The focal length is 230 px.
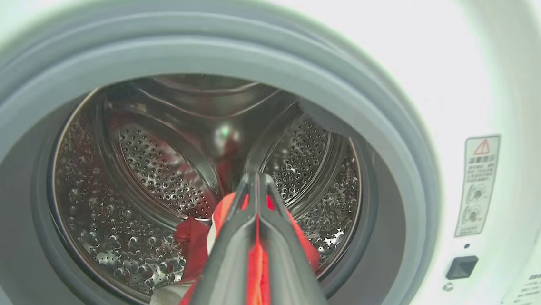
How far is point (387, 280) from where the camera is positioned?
150mm

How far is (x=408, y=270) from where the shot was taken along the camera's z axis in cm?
13.6

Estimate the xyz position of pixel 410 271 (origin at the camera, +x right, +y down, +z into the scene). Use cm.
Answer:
(8.0, 6.8, 13.6)

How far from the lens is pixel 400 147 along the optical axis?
102 millimetres

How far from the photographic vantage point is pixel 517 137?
11.2cm

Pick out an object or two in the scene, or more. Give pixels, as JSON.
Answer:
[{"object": "shiny perforated steel drum", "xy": [146, 165]}]

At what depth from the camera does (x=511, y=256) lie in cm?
14.4

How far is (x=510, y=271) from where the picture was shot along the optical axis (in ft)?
0.487

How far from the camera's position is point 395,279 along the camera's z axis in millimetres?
143

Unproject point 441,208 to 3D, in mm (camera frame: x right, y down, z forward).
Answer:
(87, 28, 121)

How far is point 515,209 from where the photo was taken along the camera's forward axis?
12.9 cm
